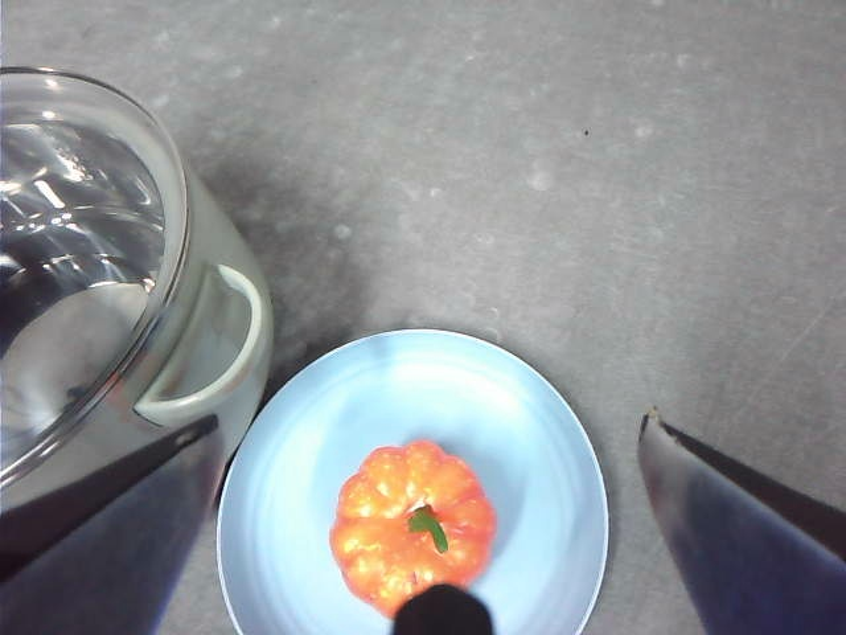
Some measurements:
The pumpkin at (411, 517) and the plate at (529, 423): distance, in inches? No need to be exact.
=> 4 in
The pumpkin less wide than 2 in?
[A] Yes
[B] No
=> B
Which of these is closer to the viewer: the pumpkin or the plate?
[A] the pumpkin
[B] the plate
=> A
